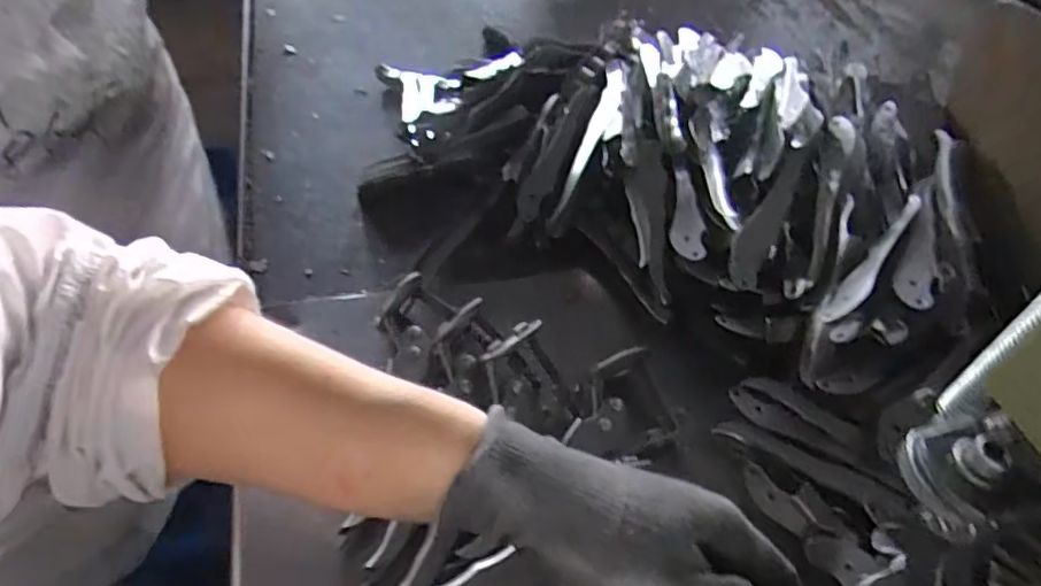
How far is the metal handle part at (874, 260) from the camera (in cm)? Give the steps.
Opposite edges: (921, 201), (823, 322)
Real size ≈ 9.9 cm
Size in pixels = √((921 − 823)² + (322 − 201)²) = 156 px
Focal length ≈ 650 px
Distance from the camera = focal length × real size ÷ size in pixels = 650 × 9.9 ÷ 156 = 41.2 cm
